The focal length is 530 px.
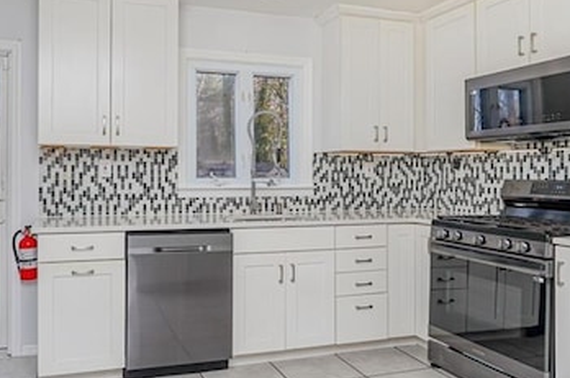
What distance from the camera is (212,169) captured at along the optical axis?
3.94 metres

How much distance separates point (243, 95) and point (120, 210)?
1254mm

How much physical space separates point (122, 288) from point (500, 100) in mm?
2472

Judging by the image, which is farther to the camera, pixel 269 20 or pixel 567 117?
pixel 269 20

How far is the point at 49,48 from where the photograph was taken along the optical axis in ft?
10.1

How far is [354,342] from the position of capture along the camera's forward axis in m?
3.68

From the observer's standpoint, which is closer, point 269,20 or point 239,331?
point 239,331

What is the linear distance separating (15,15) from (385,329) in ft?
10.7

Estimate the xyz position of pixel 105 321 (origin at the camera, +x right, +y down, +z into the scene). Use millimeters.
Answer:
(-1027, 753, 3011)

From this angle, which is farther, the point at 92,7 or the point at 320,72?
the point at 320,72

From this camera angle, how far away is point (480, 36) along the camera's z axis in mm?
3532

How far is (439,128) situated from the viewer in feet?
12.9

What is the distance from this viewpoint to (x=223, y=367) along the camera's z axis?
332 centimetres

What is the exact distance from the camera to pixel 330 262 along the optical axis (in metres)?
3.57

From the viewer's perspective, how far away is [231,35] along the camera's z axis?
3.92 m

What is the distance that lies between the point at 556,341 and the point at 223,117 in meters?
2.50

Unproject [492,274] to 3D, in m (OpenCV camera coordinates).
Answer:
(1.10, 0.45, 3.03)

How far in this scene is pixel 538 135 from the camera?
3.06 meters

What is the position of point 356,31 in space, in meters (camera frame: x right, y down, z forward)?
(0.51, -1.16, 3.92)

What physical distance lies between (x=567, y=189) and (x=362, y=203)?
4.87 ft

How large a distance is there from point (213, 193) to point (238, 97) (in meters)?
0.76
